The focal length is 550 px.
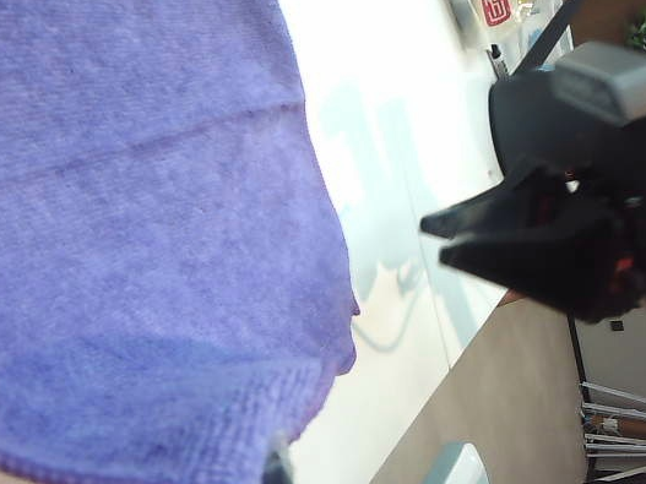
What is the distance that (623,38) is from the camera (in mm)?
1302

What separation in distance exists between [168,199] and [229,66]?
8.8 centimetres

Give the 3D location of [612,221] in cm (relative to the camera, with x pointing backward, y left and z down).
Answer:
(-27.8, -14.2, -1.0)

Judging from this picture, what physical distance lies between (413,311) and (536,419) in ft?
10.62

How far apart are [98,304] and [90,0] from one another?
0.12 metres

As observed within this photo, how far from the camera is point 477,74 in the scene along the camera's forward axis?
0.69 meters

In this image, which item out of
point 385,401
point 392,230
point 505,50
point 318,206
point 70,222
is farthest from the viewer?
point 505,50

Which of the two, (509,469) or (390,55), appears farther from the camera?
(509,469)

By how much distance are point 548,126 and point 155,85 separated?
22.83 inches

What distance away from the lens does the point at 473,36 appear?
673mm

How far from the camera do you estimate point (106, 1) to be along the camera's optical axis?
9.15 inches

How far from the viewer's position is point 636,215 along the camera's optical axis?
27.3 cm

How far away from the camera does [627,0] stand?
4.113ft

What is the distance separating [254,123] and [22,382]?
0.18m

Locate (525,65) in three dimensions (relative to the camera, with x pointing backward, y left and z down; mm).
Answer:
(-739, -263, -230)

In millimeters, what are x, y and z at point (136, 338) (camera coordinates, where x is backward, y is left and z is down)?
(-206, 69, 36)

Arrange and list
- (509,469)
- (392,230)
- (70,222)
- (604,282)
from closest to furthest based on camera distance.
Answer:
(70,222), (604,282), (392,230), (509,469)

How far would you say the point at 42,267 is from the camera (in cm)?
18.3

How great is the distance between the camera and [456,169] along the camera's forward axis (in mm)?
581

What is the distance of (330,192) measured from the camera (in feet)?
1.20

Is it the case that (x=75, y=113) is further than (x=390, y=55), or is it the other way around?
(x=390, y=55)

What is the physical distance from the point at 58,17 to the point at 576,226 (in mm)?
252

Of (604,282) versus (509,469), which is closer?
(604,282)
